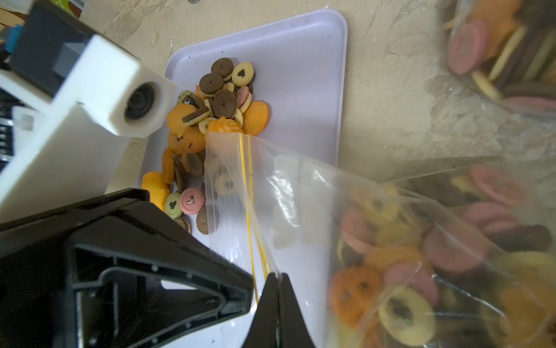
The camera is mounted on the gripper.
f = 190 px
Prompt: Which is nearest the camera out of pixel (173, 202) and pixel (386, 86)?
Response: pixel (386, 86)

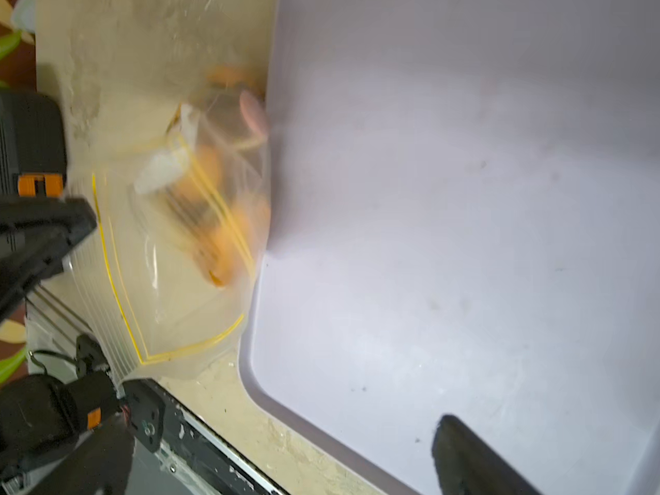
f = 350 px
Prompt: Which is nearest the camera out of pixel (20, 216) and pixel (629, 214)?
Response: pixel (20, 216)

